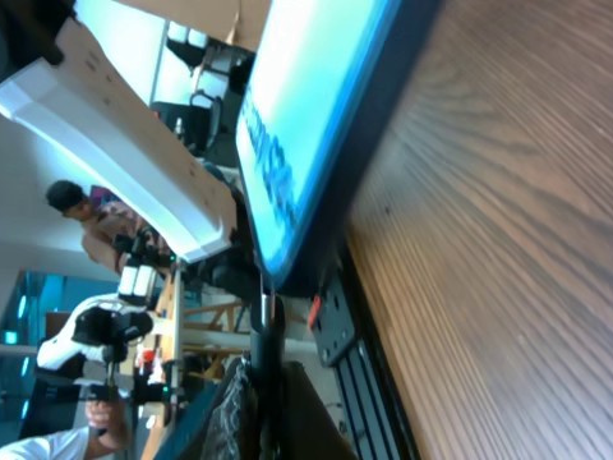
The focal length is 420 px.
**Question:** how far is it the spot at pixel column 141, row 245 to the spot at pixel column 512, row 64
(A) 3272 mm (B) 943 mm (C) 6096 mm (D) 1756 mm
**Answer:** D

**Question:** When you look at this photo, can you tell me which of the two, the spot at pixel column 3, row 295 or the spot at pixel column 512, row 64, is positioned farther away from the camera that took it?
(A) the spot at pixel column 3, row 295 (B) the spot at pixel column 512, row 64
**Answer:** A

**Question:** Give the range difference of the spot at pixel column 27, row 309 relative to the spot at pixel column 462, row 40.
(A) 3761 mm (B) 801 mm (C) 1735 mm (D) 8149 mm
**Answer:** A

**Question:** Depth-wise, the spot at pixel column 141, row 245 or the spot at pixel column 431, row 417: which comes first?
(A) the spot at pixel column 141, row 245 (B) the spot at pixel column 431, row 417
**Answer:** B

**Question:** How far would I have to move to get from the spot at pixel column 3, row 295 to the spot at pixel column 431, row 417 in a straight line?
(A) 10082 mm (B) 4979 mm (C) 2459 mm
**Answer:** B

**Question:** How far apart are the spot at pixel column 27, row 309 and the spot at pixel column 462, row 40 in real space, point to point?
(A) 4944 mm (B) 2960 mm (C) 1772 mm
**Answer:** A

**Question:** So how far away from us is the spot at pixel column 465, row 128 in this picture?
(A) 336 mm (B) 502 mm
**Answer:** A

